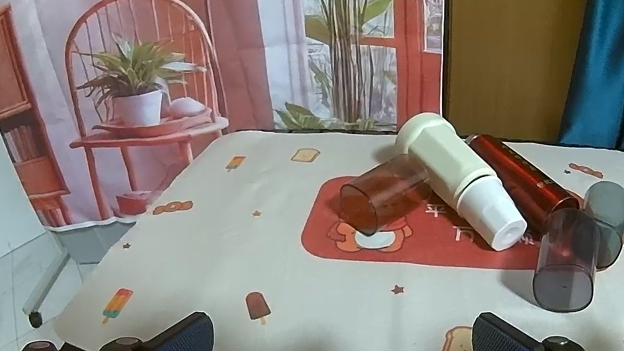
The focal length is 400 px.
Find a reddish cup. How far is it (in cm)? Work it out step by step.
Pixel: (384, 199)
Opposite edges: (370, 169), (396, 219)
Apparent span = √((396 − 370)² + (219 − 169)²) = 56 px
Actual span ≈ 6.5 cm
Distance = focal length × actual span / apparent span = 400 × 6.5 / 56 = 46.4 cm
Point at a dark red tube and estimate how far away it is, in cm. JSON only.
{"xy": [520, 180], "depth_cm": 46.0}
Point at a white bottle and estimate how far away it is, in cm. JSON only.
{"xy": [461, 188], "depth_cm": 45.3}
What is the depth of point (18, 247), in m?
1.291
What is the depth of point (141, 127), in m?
0.887
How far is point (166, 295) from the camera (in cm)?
40.3
